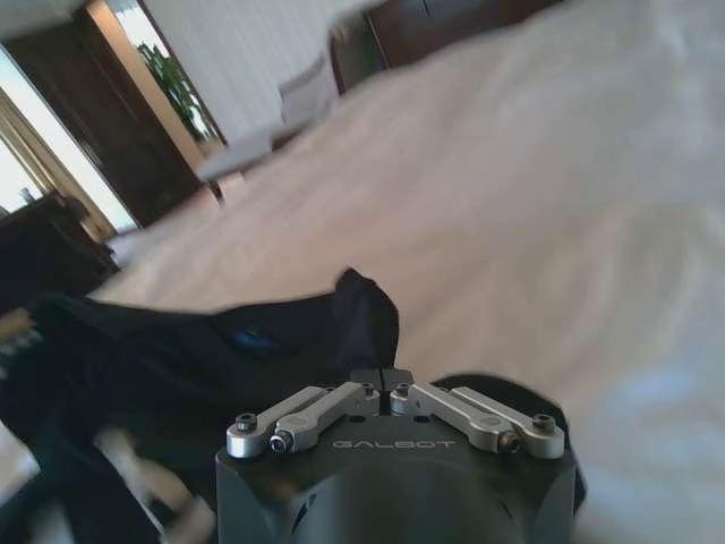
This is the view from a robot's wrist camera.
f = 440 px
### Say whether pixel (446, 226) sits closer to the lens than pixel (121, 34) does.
Yes

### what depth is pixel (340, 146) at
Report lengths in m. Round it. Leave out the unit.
1.0

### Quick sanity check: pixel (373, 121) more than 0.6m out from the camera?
Yes

